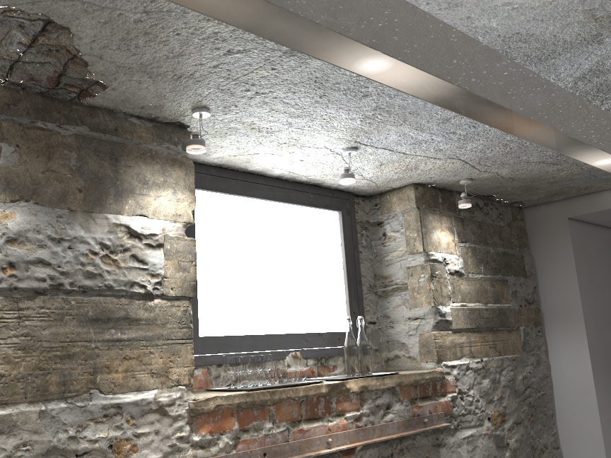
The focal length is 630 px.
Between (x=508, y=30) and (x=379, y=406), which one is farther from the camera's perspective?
(x=379, y=406)

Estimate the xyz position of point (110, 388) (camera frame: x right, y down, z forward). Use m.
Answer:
(-0.67, 0.55, 2.13)

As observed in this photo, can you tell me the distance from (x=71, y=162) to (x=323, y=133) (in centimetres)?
110

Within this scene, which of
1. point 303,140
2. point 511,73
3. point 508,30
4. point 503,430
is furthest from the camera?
point 503,430

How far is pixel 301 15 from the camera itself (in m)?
0.80

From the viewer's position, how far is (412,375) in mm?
3287

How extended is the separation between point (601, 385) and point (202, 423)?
3105 millimetres

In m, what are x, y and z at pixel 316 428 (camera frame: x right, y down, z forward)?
(0.05, 0.87, 2.75)

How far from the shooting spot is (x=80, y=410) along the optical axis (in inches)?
80.2

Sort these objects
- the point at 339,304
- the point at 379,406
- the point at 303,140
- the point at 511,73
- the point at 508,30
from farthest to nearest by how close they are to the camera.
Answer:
the point at 339,304 → the point at 379,406 → the point at 303,140 → the point at 508,30 → the point at 511,73

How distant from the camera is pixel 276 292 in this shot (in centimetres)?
328

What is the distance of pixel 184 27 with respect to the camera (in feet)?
5.92

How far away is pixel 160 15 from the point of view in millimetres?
1731

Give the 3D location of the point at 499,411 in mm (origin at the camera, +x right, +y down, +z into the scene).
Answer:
(1177, 1110, 3859)

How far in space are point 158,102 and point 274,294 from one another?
1.32 metres

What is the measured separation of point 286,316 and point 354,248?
693 millimetres

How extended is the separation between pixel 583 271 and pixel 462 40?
380cm

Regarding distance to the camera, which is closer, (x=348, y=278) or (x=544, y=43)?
(x=544, y=43)

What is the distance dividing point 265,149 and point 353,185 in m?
0.90

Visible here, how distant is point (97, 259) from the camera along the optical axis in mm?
2162

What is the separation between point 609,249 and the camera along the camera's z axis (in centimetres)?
491

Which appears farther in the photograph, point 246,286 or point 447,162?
point 447,162

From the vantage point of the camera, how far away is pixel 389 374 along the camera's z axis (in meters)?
3.18
